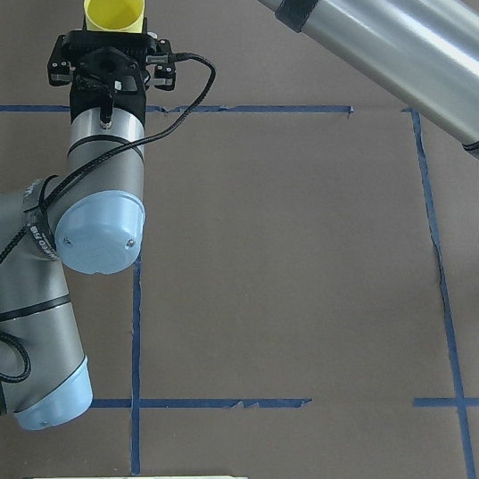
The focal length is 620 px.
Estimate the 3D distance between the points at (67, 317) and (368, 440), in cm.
41.2
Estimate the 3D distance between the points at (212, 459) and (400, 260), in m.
0.352
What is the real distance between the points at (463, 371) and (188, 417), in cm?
34.5
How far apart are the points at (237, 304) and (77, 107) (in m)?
0.347
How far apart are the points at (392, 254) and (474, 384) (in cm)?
18.0
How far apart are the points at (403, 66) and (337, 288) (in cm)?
45.5
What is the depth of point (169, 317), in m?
0.794
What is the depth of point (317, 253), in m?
0.825
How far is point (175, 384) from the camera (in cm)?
76.4
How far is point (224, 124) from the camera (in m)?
0.893
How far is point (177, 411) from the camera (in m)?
0.757
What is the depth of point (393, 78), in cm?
42.9
